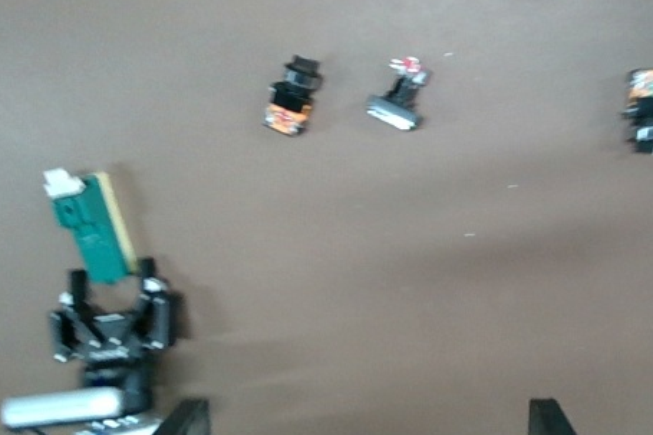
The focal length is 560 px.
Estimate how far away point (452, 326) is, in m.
0.60
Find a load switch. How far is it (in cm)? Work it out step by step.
Location: (95, 228)
Endpoints: (74, 175), (114, 283)
Span in the image = √((114 - 74)² + (283 - 175)²) = 115 px
Actual span ≈ 12.6 cm
Depth = focal length · actual span / span in the image = 560 · 12.6 / 115 = 61.4 cm
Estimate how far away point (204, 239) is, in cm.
62.1
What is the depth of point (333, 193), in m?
0.59
